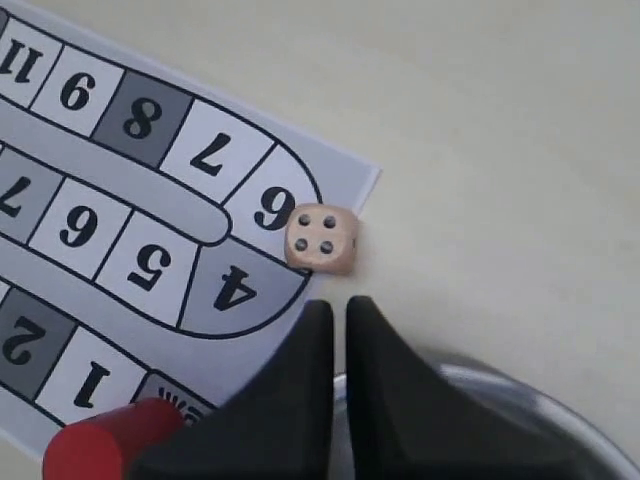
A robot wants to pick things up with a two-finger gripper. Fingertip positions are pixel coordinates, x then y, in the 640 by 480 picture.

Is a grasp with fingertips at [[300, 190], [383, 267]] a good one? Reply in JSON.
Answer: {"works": true}

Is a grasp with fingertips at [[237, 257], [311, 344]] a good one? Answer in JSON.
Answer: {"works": false, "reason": "misses"}

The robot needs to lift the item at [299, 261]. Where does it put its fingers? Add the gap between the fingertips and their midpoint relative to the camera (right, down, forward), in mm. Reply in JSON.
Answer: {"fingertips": [[273, 238], [381, 249]], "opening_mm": 53, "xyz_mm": [3, 11, 235]}

